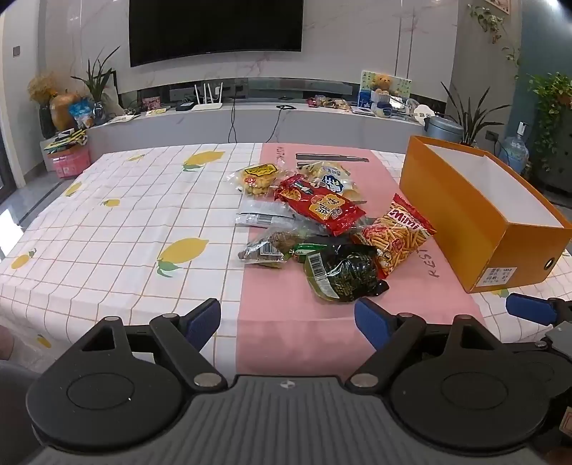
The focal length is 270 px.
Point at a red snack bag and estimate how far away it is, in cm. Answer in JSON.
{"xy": [318, 204], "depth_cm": 34.3}
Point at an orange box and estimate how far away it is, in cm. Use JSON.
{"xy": [501, 236], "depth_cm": 22.6}
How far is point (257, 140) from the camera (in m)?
1.599
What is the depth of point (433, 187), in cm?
37.6
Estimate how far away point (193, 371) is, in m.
0.062
